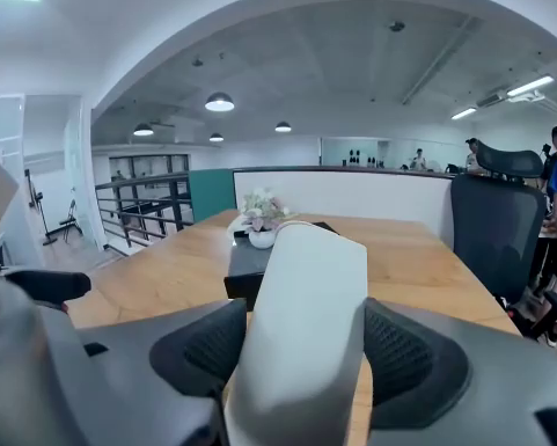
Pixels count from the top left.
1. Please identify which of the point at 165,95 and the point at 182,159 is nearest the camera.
the point at 165,95
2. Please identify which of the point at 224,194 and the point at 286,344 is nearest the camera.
the point at 286,344
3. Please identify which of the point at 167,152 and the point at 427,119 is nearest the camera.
the point at 427,119
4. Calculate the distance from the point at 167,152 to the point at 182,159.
90 centimeters
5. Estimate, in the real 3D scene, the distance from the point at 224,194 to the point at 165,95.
512 centimeters
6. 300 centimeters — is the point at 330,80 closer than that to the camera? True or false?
false
